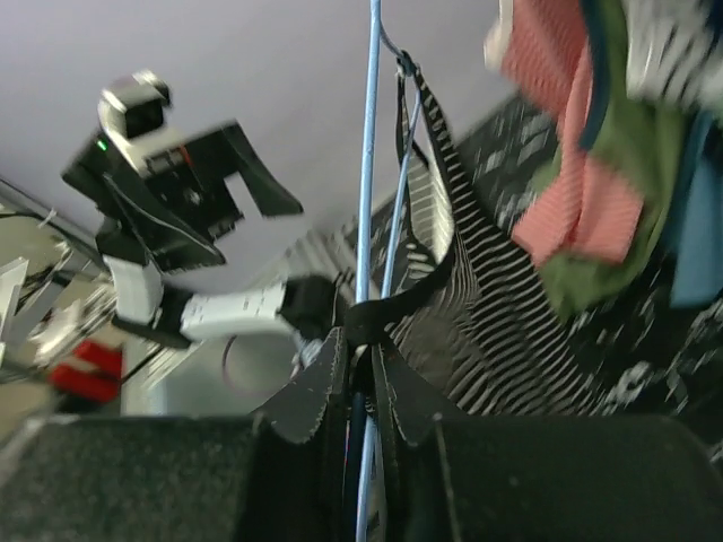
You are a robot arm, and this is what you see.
Q: Based on this photo, what's the distance between pixel 421,40 and pixel 160,392?
(1) 171.3 centimeters
(2) 88.9 centimeters
A: 2
Q: How far back from the lens is pixel 421,40?
(1) 81.0 centimeters
(2) 148.2 centimeters
A: 1
Q: I'd like to know how much farther pixel 339,171 is than pixel 125,523 from where the camera is.
(1) 88.0 centimeters
(2) 175.2 centimeters
A: 1
